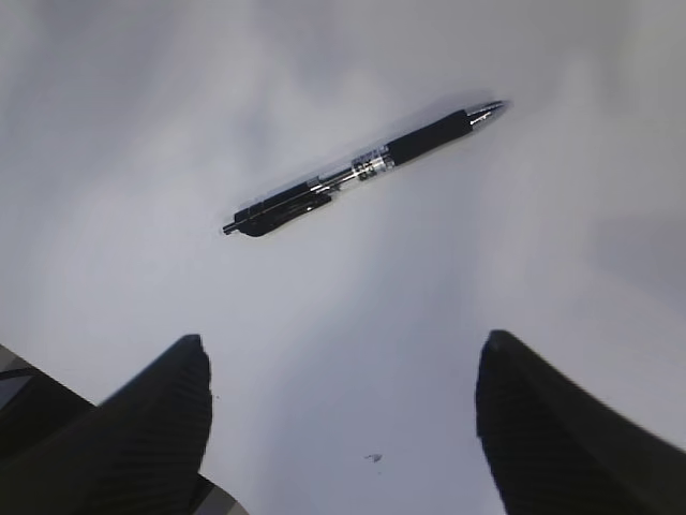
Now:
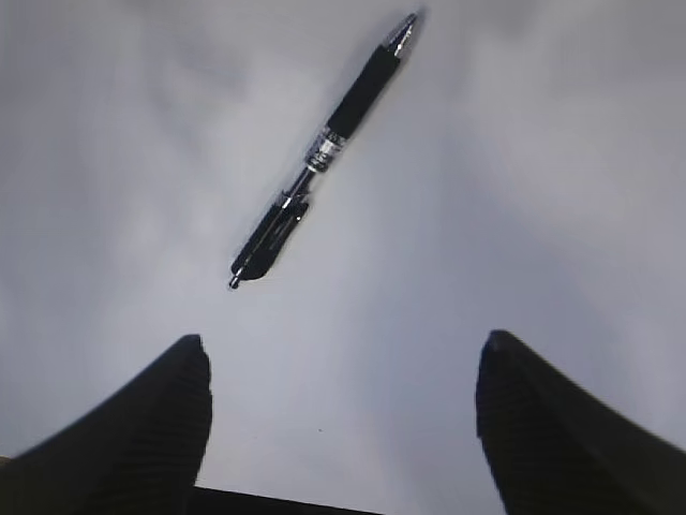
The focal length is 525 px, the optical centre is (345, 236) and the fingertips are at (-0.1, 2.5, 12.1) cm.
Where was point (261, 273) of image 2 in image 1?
[256, 233]
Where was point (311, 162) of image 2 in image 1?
[357, 167]
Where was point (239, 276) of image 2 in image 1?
[238, 225]
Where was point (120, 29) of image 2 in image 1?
out of view
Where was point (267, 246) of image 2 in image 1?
[275, 214]
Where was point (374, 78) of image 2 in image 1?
[445, 131]
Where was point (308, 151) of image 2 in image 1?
[358, 157]
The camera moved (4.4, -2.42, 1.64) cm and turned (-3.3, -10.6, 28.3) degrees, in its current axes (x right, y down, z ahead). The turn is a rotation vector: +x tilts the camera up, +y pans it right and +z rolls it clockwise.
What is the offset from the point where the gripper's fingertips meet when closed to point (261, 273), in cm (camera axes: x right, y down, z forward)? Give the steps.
In image 1: (256, 233)
Lens distortion: small
Corrected for the turn = (256, 233) rotated by (3.3, 10.6, -28.3) degrees = (352, 223)
Shift in x = 352 − 261 = 91 px
Pixels from centre = 352 − 345 = 7 px
Depth = (focal length × move right − pixels from centre × move ahead) ÷ shift = (525 × 4.4 − 7 × 1.64) ÷ 91 = (2310 − 11.48) ÷ 91 = 2298.52 ÷ 91 = 25.3 cm
Right of the camera = (x − centre x) × depth ÷ focal length = (261 − 345) × 25.3 ÷ 525 = -4.0 cm
Down from the camera = (y − centre y) × depth ÷ focal length = (273 − 236) × 25.3 ÷ 525 = 1.8 cm
From the fingertips = (right, down, depth) − fingertips = (-4.0, 1.8, 25.3) − (-0.1, 2.5, 12.1) = (-3.9, -0.7, 13.2) cm
Is that point where the fingertips would close? no
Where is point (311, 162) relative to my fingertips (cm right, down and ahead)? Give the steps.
In image 1: (357, 167)
Lens distortion: small
Corrected for the turn = (357, 167) rotated by (3.3, 10.6, -28.3) degrees = (409, 115)
Shift in x = 409 − 311 = 98 px
Pixels from centre = 409 − 345 = 64 px
Depth = (focal length × move right − pixels from centre × move ahead) ÷ shift = (525 × 4.4 − 64 × 1.64) ÷ 98 = (2310 − 104.96) ÷ 98 = 2205.04 ÷ 98 = 22.5 cm
Right of the camera = (x − centre x) × depth ÷ focal length = (311 − 345) × 22.5 ÷ 525 = -1.5 cm
Down from the camera = (y − centre y) × depth ÷ focal length = (162 − 236) × 22.5 ÷ 525 = -3.2 cm
From the fingertips = (right, down, depth) − fingertips = (-1.5, -3.2, 22.5) − (-0.1, 2.5, 12.1) = (-1.4, -5.7, 10.4) cm
Is that point where the fingertips would close? no
